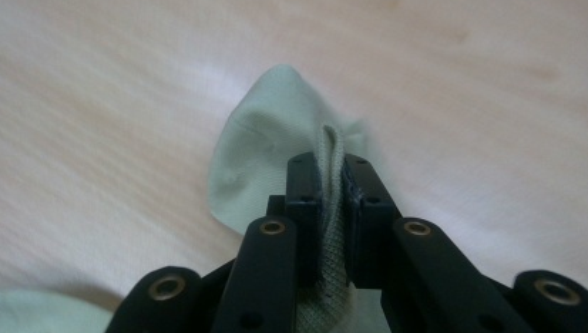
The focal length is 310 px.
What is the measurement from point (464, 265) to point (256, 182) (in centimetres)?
7.0

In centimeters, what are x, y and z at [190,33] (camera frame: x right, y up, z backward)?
(-5.5, 7.0, -16.3)

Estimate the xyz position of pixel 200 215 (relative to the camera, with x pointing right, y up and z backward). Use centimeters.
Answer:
(-4.0, -2.1, -13.2)

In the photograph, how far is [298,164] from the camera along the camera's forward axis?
0.096m

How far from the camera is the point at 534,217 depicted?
137 mm

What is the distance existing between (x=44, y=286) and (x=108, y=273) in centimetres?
2.4

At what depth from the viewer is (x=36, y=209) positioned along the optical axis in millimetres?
131

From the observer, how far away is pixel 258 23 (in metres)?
0.167

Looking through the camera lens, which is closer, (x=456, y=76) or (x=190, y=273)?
(x=190, y=273)

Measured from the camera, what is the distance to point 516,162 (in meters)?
0.146

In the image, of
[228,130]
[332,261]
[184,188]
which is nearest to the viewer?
[332,261]

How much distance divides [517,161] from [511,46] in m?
0.069

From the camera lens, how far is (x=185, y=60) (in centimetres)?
15.7

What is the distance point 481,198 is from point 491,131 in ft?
0.118

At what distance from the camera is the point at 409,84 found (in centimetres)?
15.7

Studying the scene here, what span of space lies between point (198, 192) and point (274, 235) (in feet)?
0.248

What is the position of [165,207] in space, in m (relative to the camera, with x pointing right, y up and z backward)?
(-0.055, -0.017, -0.133)

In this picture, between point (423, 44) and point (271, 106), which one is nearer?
point (271, 106)

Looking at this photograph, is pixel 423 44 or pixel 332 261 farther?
pixel 423 44

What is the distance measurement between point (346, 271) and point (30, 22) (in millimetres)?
201

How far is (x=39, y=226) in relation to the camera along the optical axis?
12.8 cm

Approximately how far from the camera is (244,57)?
15.9cm

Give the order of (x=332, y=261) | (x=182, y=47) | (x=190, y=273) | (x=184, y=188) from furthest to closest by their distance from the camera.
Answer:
(x=182, y=47) > (x=184, y=188) > (x=332, y=261) > (x=190, y=273)
